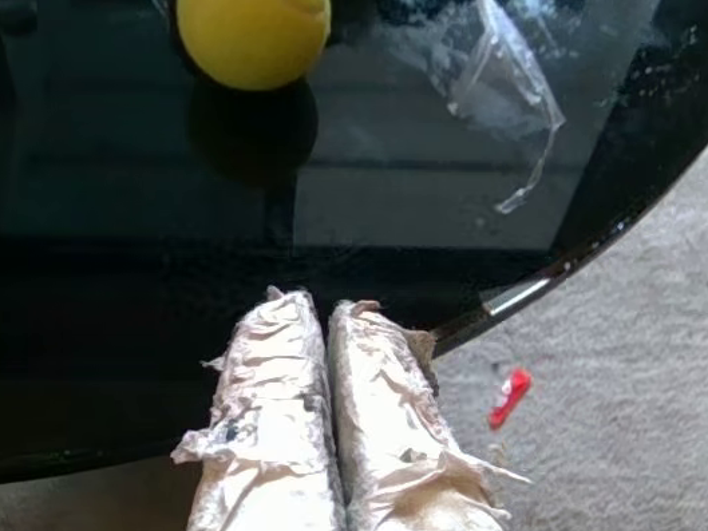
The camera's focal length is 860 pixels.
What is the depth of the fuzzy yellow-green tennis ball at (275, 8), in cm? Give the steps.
True span ≈ 6.3 cm
Edge pixels: (177, 8), (329, 8)
Apparent span = 329 - 177 = 152 px
Depth = focal length * true span / apparent span = 860 * 6.3 / 152 = 35.6 cm
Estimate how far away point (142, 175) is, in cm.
36.6
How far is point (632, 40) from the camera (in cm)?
41.1
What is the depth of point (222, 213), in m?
0.357
